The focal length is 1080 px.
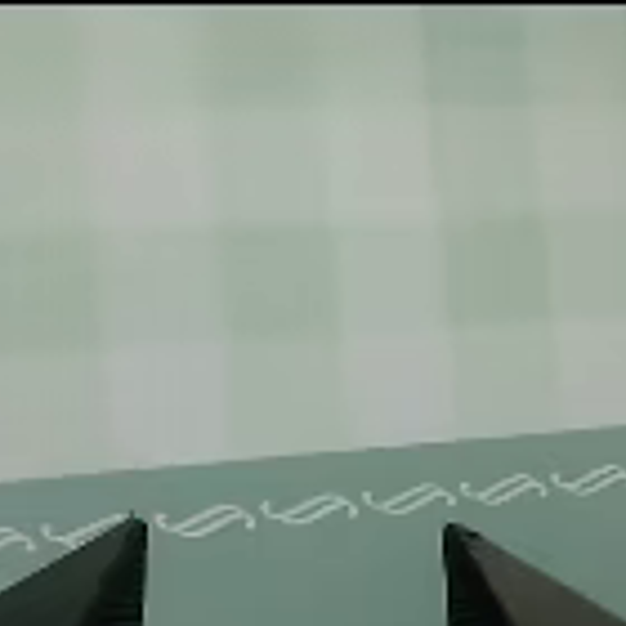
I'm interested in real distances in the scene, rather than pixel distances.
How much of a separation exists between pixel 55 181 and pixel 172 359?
0.07 metres

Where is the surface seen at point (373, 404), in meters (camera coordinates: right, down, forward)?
(0.020, 0.030, 0.356)

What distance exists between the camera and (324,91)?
364 mm

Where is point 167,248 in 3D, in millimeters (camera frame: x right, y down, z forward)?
(-46, -21, 344)

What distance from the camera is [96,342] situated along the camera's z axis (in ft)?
1.10

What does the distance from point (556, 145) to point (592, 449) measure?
108 mm

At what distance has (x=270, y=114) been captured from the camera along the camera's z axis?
1.176ft

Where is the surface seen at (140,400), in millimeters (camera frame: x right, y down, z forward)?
(-54, 27, 337)

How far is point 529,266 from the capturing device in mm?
376

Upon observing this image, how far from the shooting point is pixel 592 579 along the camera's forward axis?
0.37 meters

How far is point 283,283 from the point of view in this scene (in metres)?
0.35

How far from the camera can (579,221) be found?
38.3 cm

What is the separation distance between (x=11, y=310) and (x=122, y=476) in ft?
0.20

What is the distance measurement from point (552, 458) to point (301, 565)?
0.10 m

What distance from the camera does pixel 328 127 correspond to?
0.36 m

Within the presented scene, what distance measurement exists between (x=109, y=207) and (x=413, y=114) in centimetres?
10.8

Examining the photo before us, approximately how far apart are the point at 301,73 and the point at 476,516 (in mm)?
159

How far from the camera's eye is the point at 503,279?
37.3cm
